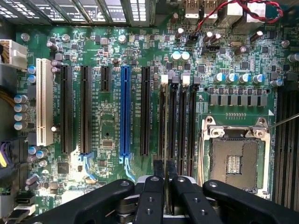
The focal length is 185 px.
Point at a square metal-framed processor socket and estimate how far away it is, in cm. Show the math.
Position in the image: (233, 161)
Endpoints: (199, 156), (269, 157)
Size in the image = √((269 - 199)² + (157 - 156)²) = 70 px
True size ≈ 7.6 cm
Distance from the camera = focal length × true size / size in the image = 185 × 7.6 / 70 = 20.1 cm
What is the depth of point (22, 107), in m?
0.182
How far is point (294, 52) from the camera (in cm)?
19.0
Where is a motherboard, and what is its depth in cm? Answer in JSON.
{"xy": [107, 60], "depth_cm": 18.9}
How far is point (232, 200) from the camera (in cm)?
9.0
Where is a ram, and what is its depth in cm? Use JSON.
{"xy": [164, 126], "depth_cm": 18.9}
